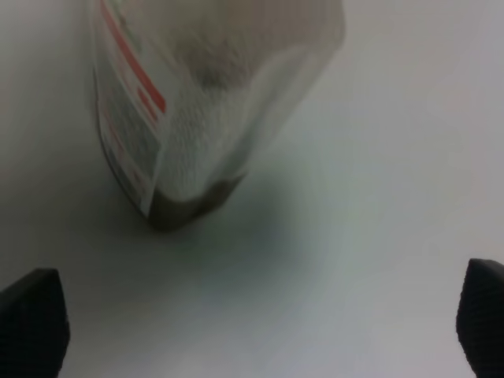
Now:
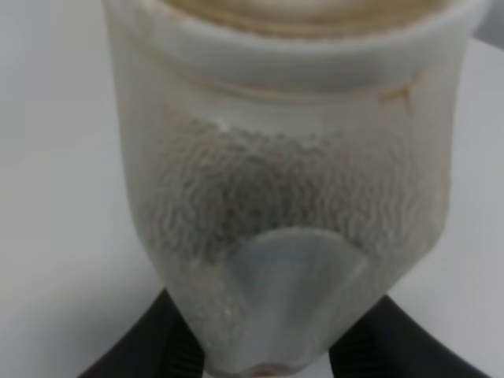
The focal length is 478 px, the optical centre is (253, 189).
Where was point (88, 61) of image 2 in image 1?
out of view
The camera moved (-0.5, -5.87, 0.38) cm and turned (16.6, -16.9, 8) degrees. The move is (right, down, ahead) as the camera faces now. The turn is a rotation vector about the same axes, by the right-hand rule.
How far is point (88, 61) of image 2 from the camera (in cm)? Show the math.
Same point in image 1: out of view, so can't triangulate
Depth by eye ≈ 35.0 cm
